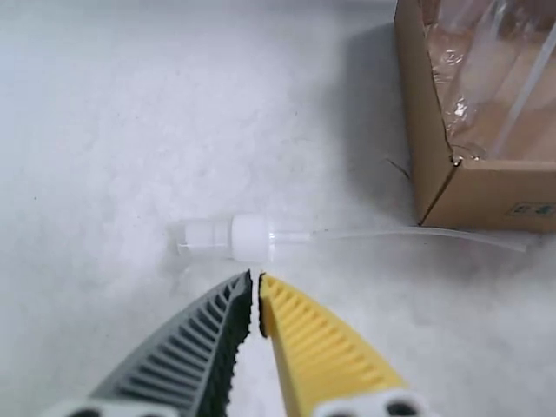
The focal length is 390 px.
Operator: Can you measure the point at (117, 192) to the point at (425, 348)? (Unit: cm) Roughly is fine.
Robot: Estimated: 17cm.
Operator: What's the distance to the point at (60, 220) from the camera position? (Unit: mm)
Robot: 200mm, roughly.
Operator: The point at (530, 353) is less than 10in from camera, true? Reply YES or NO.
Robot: YES
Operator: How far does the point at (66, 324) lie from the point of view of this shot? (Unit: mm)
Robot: 175mm or so.
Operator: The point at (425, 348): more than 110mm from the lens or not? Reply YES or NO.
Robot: YES
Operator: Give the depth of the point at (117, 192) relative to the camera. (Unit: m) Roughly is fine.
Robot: Close to 0.21m.
